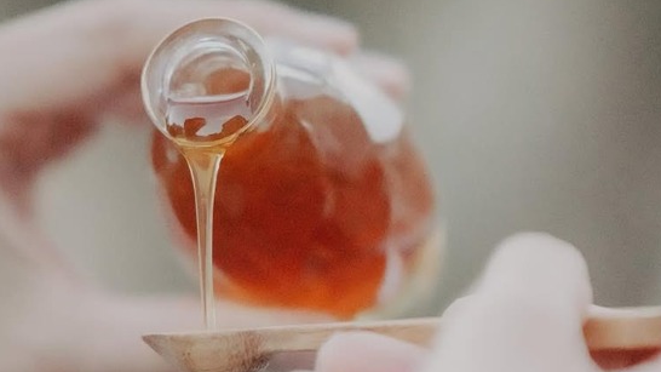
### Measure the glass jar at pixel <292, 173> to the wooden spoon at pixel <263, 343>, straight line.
Approx. 4.7 centimeters.

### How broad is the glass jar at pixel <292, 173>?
Approx. 6.5 centimeters.

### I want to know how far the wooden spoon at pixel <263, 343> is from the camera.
Approx. 32.1 centimeters.

